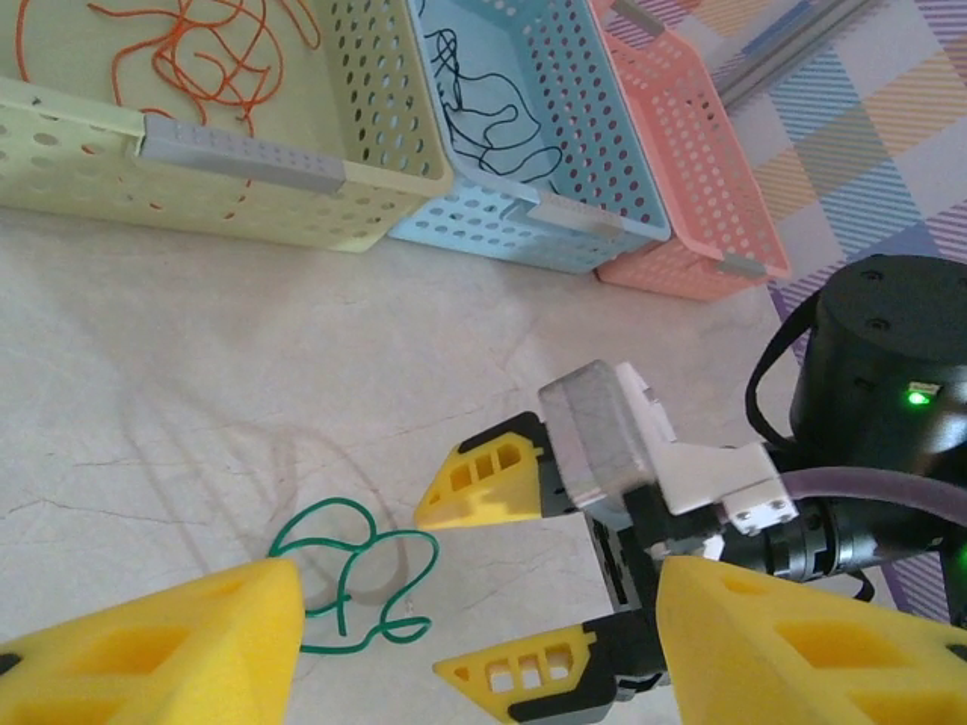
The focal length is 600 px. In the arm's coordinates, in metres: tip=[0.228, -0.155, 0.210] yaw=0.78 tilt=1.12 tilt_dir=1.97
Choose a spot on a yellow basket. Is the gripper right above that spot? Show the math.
Yellow basket: pixel (263, 185)
Where the gripper would land: (166, 663)
Gap right in the picture ≈ -0.019 m, after correcting for the viewing angle (in raw pixels, the point is right of the landing spot)
Gap up in the picture ≈ 0.188 m
Picture right, in the arm's axes = (cos(yaw), sin(yaw)) = (cos(0.78), sin(0.78)) = (0.711, 0.703)
Picture up, in the arm's axes = (-sin(yaw), cos(yaw)) = (-0.703, 0.711)
Move = gap right · picture right + gap up · picture up = -0.019 · (0.711, 0.703) + 0.188 · (-0.703, 0.711) = (-0.146, 0.120) m
Target = tip + move = (0.228, -0.155) + (-0.146, 0.120) = (0.082, -0.035) m
Length of the move = √((-0.146)² + 0.120²) = 0.189 m
Lined up (within 0.02 m)? 0.189 ≥ 0.02, so no
